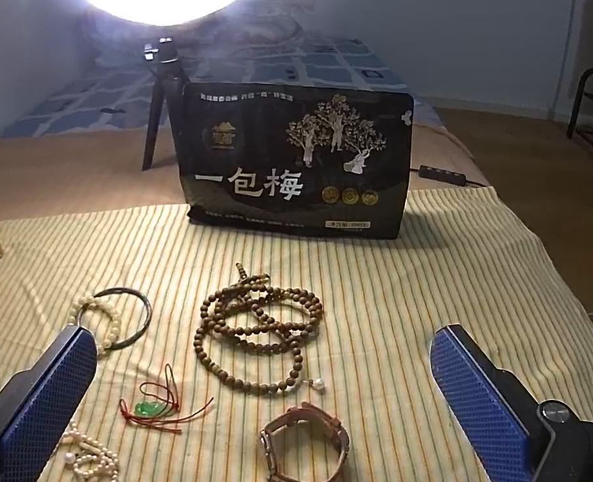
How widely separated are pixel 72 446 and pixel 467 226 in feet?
1.456

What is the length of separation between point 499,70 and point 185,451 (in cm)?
200.8

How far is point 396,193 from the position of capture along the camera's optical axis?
1.256ft

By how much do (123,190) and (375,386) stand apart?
1.312 ft

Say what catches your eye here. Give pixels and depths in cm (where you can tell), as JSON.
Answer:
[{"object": "striped yellow cloth", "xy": [433, 300], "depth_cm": 34.9}, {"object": "pearl necklace", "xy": [90, 462]}, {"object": "long brown wooden bead string", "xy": [258, 331]}, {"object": "black printed bag", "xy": [298, 169], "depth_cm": 39.4}, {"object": "pink-strapped watch", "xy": [305, 449], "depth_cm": 24.2}, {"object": "pale bead bracelet", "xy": [110, 321]}]

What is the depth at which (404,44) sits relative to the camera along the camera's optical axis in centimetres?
156.1

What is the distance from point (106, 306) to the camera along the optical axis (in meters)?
0.322

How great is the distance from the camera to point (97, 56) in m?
1.074

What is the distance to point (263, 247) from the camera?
0.402m

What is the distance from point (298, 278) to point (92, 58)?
4.136 ft

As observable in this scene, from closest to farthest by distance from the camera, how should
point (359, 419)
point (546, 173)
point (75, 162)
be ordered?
point (359, 419)
point (75, 162)
point (546, 173)

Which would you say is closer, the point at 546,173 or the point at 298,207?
the point at 298,207

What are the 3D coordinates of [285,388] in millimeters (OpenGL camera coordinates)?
(-7, -107, -276)

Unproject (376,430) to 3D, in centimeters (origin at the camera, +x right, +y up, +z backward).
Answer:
(5.8, -13.3, -25.3)

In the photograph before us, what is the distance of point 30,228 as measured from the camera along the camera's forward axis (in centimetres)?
41.2

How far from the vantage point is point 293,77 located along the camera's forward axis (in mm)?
969

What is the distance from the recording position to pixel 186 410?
0.851 feet

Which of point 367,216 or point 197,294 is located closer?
point 197,294
